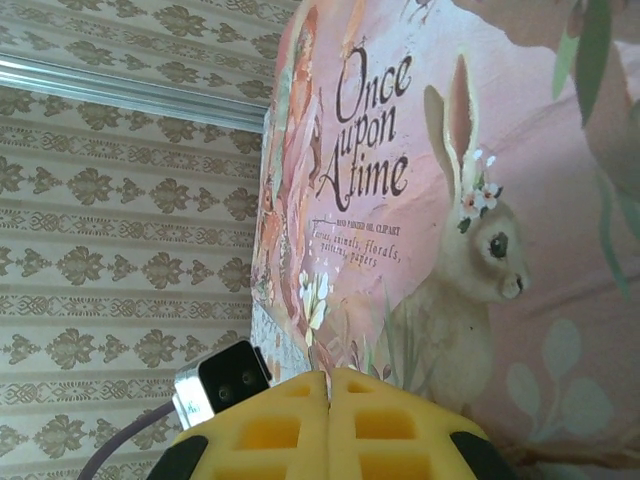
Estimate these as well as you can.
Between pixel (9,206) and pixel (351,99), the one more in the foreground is pixel (351,99).
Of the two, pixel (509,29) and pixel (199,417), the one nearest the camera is pixel (509,29).
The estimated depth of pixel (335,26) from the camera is 16.2 cm.
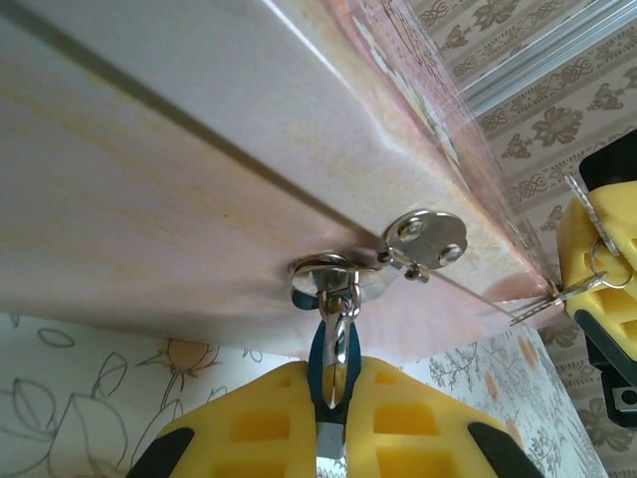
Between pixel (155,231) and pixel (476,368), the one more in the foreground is pixel (155,231).
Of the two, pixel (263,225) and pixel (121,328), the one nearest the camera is pixel (263,225).
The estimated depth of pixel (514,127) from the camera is 65.5 cm.
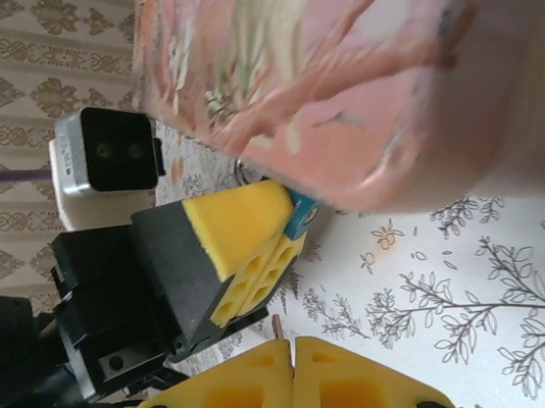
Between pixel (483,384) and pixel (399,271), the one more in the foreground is pixel (483,384).
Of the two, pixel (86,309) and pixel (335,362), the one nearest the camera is pixel (335,362).
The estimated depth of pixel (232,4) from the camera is 9.2 cm.
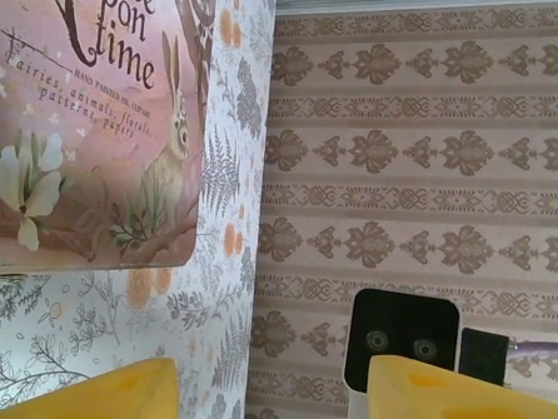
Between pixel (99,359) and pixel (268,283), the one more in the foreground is pixel (99,359).
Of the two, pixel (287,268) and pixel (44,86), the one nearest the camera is pixel (44,86).
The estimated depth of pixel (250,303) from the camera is 67.8 cm.
